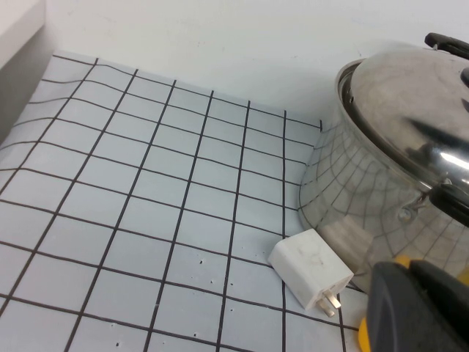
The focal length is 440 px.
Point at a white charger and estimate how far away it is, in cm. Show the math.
Location: (311, 268)
Opposite edges: (291, 291), (334, 253)
Apparent span = √((334 − 291)² + (291 − 253)²) = 57 px
Real span ≈ 5.0 cm
Distance = focal length × real span ÷ apparent span = 440 × 5.0 ÷ 57 = 38.6 cm
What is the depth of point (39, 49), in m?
0.57
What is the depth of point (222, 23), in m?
0.54
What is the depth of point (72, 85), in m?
0.53
